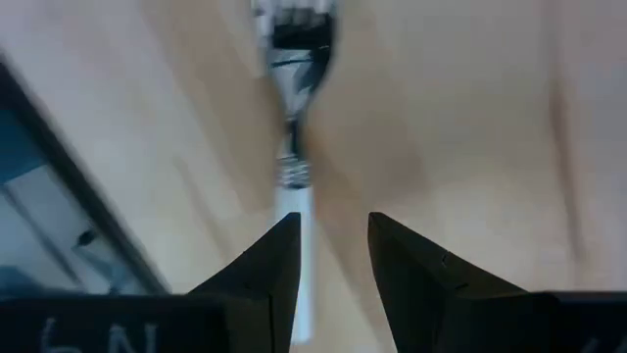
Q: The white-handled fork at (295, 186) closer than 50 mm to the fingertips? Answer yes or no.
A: yes
